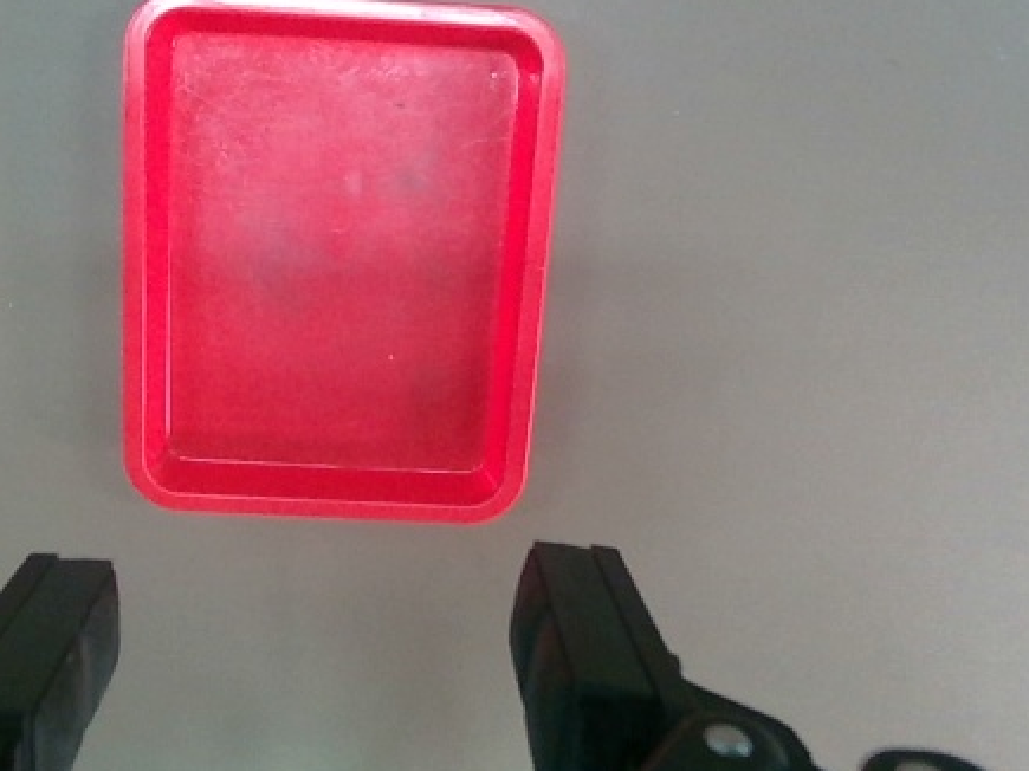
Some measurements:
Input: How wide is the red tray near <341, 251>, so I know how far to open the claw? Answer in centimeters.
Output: ~26.5 cm
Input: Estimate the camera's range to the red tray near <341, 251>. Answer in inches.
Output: ~23.5 in
